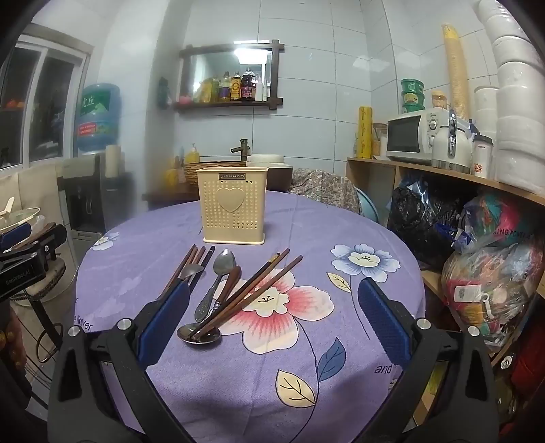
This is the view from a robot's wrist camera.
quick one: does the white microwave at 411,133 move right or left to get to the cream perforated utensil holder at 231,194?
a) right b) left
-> b) left
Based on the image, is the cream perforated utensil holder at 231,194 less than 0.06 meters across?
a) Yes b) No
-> b) No
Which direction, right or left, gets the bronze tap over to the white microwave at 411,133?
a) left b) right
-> b) right
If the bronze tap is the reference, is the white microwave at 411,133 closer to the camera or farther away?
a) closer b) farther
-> a) closer
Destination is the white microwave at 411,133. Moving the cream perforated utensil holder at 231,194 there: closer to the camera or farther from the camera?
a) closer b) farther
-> b) farther
